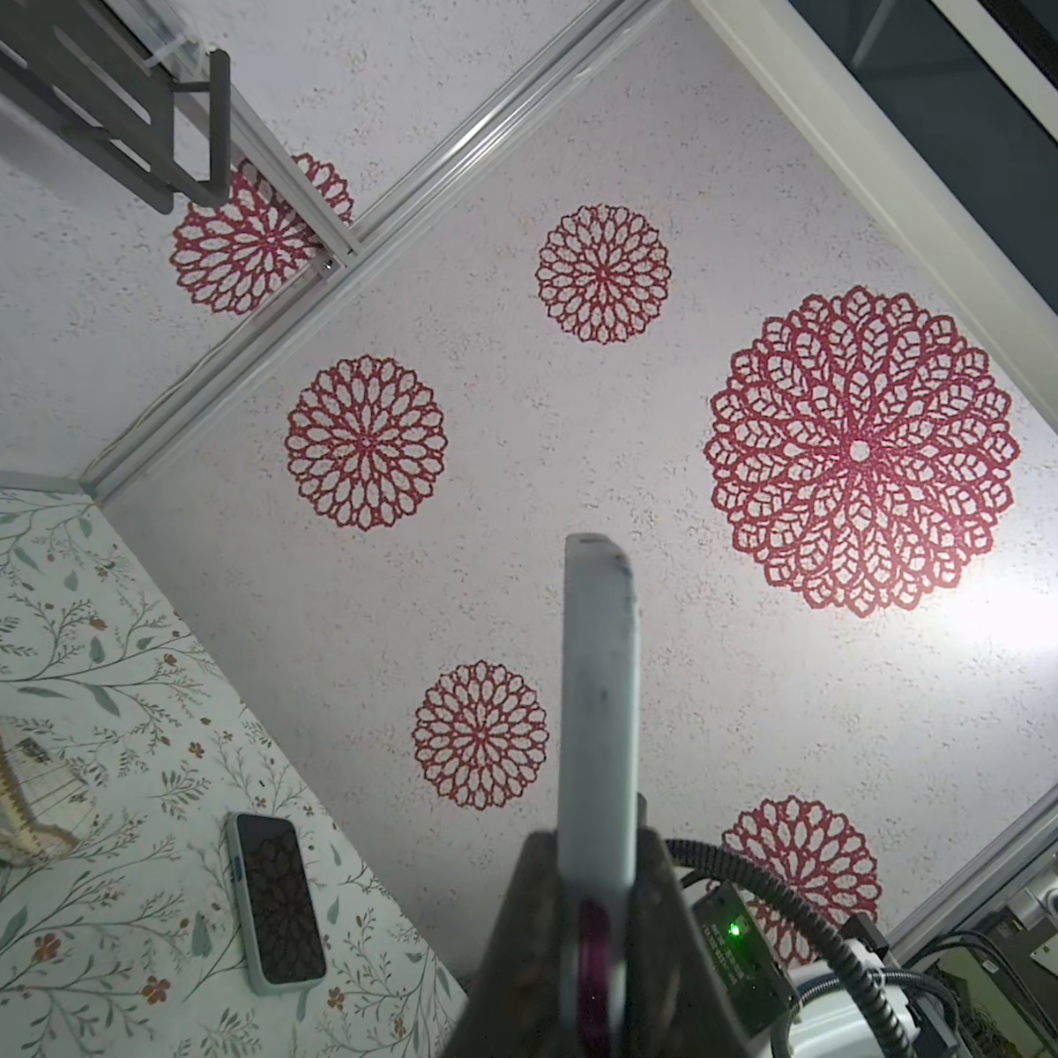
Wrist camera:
Please report the distance between the lens and the phone seen at (268,875). Use centimeters.
Answer: 52.7 centimetres
Tell me if the phone seen at (268,875) is wider than 13 centimetres.
Answer: no
